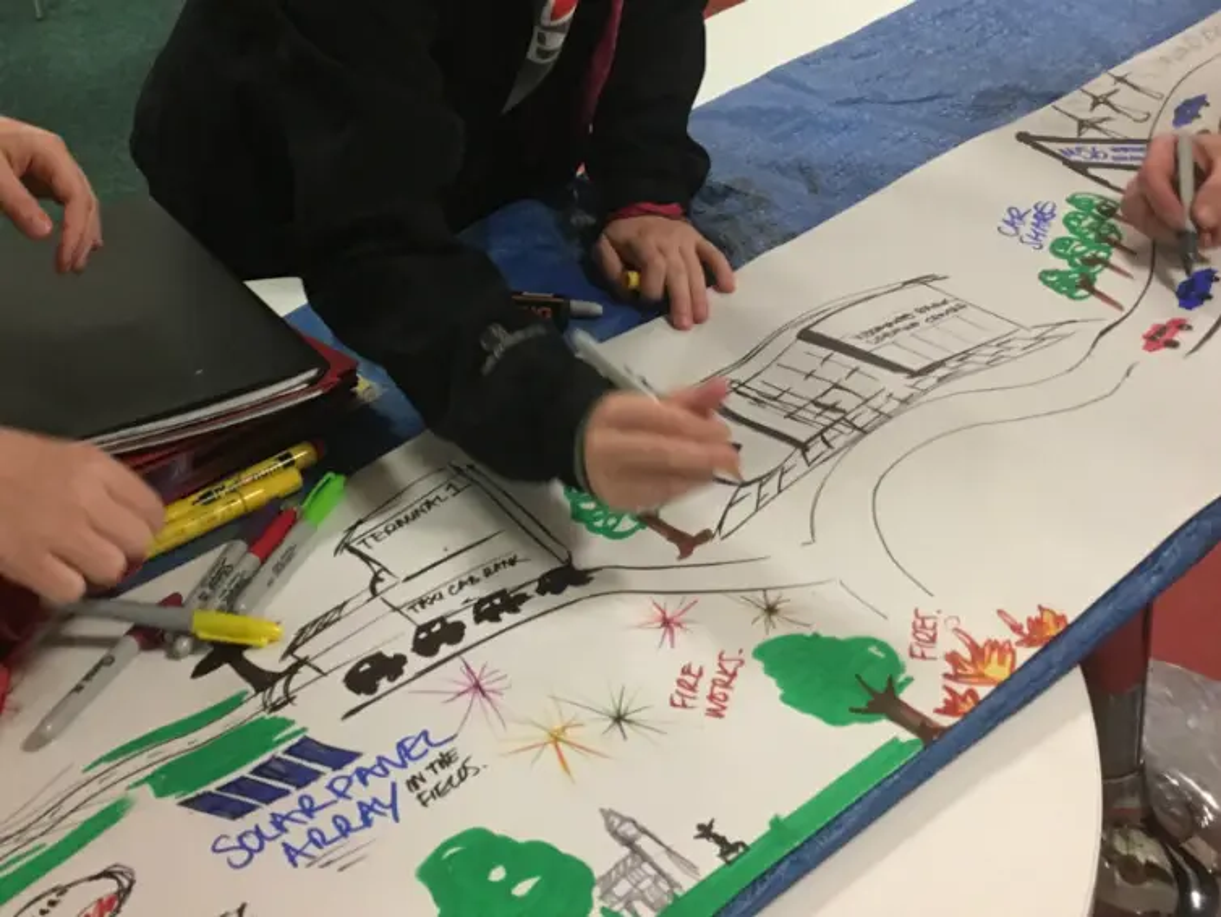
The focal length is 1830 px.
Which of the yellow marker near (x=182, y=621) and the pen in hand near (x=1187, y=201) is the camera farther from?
pen in hand
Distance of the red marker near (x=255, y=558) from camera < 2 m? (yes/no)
Yes.
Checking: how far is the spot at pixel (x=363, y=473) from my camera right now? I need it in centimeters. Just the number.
122.3
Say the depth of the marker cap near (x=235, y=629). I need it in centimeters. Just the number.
109.5
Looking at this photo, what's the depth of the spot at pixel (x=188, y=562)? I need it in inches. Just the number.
45.6
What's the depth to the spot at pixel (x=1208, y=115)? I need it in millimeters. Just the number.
1594
